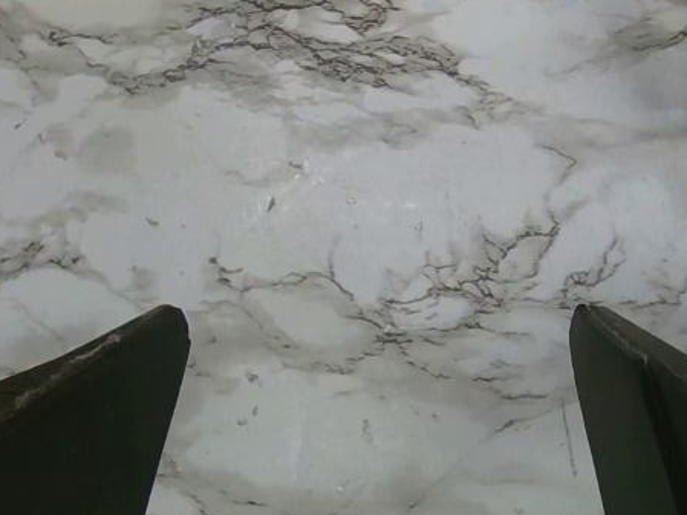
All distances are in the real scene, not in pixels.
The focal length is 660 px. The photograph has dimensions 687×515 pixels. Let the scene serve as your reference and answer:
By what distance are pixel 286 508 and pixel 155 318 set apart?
181 millimetres

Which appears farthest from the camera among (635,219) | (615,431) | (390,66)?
(390,66)

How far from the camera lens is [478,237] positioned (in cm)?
26.8

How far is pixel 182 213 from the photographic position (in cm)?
29.9

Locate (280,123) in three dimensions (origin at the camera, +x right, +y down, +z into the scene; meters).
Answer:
(-0.026, -0.058, 0.287)

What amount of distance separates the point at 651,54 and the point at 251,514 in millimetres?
255

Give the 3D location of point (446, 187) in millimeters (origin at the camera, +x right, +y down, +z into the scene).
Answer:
(43, -29, 271)

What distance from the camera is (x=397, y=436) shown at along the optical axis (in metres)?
0.279

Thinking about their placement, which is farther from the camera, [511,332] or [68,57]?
[68,57]

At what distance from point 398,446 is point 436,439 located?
0.054ft

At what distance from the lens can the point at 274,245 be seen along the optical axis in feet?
0.949

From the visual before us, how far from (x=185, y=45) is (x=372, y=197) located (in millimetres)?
108

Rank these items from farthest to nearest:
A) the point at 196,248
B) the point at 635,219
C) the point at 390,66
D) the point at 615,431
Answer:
the point at 196,248
the point at 390,66
the point at 635,219
the point at 615,431

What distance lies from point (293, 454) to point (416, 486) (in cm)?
5.5

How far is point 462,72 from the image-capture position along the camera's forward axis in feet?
0.879

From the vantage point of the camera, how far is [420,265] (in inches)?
10.80

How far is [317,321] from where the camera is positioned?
0.937 feet

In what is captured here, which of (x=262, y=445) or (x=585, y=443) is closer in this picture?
(x=585, y=443)

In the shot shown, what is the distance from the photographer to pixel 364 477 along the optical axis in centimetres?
28.2

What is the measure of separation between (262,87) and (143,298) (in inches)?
4.21

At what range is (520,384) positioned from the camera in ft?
0.871

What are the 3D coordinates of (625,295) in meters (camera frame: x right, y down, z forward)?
(0.112, 0.015, 0.255)

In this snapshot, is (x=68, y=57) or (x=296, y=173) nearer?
(x=296, y=173)
